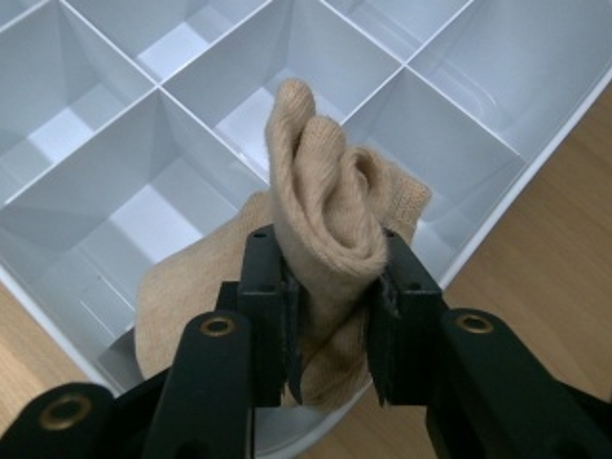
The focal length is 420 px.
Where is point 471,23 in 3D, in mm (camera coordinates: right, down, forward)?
(84, -104, 214)

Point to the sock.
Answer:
[329, 220]

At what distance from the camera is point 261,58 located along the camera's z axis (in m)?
0.20

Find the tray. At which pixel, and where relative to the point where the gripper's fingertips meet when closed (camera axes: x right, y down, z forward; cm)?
(540,163), offset (7.4, -2.8, 2.7)

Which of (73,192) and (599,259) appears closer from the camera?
(73,192)

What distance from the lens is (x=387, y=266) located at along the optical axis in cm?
8.1

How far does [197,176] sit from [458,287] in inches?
5.44

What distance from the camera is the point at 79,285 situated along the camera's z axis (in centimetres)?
17.3

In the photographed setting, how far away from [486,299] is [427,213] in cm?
5.0

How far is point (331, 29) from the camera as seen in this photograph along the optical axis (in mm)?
187

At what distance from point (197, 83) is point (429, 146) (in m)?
0.11

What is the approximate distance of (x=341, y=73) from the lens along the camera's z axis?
8.01 inches

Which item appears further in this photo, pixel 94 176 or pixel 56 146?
pixel 56 146

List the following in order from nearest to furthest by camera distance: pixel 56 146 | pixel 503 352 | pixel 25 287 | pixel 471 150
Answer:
pixel 503 352
pixel 25 287
pixel 471 150
pixel 56 146

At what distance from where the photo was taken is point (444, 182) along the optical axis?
0.21 metres

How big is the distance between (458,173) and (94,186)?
0.526ft

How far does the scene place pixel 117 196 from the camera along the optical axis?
187mm

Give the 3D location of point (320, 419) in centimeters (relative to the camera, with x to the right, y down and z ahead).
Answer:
(0.3, 4.1, 9.0)

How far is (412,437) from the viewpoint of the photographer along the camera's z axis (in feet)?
0.60
